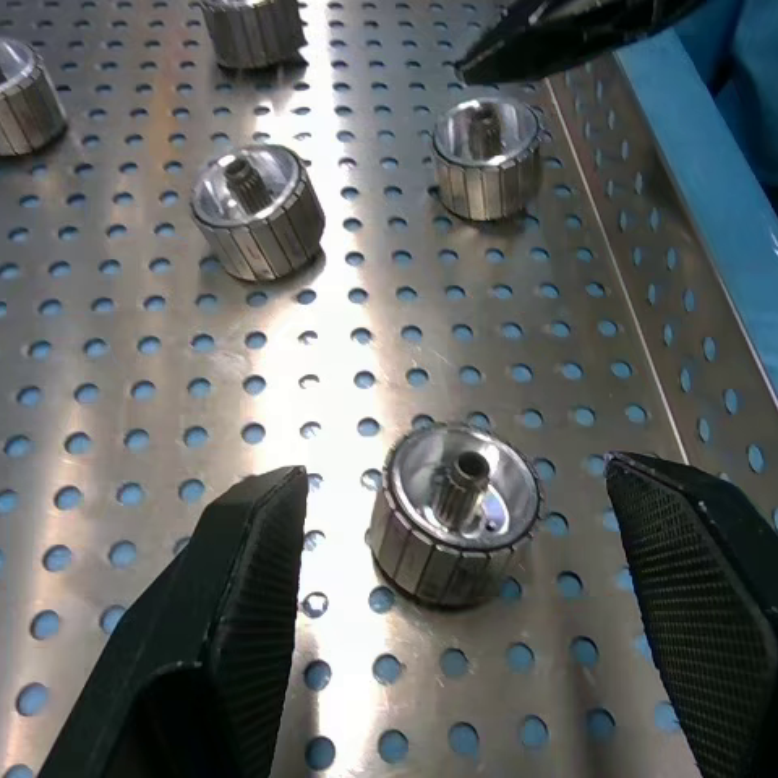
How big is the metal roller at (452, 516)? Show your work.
True size ≈ 4.0 cm
Endpoints: (422, 602), (483, 431)
Apparent size = √((483 - 422)² + (602 - 431)²) = 182 px
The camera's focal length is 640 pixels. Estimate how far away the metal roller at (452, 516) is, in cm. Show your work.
Distance = focal length × true size / apparent size = 640 × 4.0 / 182 = 14.1 cm
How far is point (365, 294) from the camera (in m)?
0.206
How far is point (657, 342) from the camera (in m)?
0.189
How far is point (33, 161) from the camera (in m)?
0.236
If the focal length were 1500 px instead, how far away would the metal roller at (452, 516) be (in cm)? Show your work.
Distance = focal length × true size / apparent size = 1500 × 4.0 / 182 = 33.0 cm
